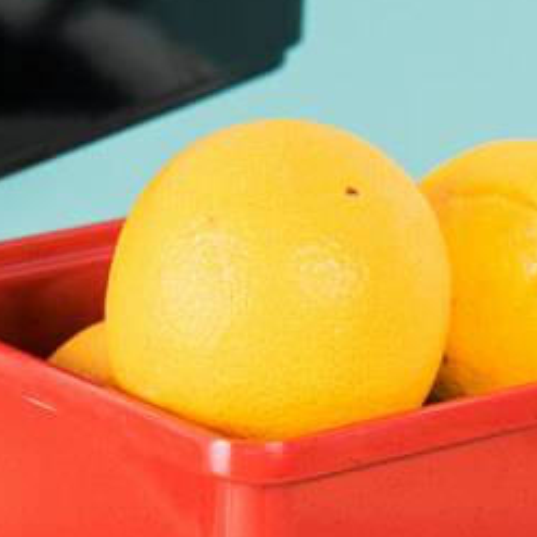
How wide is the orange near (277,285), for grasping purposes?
Around 80 mm across.
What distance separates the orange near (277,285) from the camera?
702 mm.
